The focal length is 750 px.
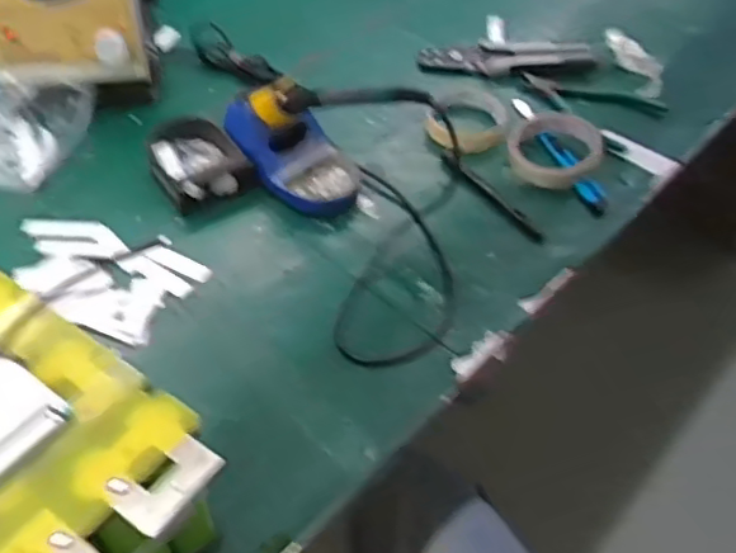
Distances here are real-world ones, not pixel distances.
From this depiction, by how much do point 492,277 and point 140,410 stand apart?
0.353 metres

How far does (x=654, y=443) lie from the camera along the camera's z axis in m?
1.870

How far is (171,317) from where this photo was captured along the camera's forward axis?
60.5 centimetres

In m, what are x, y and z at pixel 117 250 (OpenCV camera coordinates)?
(-0.215, -0.022, 0.647)

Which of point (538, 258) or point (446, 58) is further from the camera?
point (446, 58)

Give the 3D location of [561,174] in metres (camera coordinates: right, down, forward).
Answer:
(0.182, -0.096, 0.709)

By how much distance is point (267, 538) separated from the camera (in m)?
0.496

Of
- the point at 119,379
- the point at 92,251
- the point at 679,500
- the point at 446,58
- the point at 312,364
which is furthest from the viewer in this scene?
the point at 679,500

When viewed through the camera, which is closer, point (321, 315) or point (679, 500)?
point (321, 315)

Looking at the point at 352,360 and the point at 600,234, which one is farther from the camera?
the point at 600,234

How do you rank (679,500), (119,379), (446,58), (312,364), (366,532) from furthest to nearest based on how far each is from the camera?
(679,500) → (446,58) → (366,532) → (312,364) → (119,379)

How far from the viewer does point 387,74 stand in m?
0.859

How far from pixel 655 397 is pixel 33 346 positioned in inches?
64.42

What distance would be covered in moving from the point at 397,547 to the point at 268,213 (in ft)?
1.049

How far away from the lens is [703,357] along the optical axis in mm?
1672

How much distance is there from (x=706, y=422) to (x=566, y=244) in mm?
1212

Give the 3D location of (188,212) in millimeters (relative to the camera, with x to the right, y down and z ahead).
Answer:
(-163, -58, 686)

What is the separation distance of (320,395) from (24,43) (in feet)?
1.428

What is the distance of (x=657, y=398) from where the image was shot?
177.6 cm

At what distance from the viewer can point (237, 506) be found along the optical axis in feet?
1.679

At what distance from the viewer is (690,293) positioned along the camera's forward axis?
158.2 centimetres

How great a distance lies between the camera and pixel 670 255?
60.41 inches

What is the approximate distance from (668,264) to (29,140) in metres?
1.262
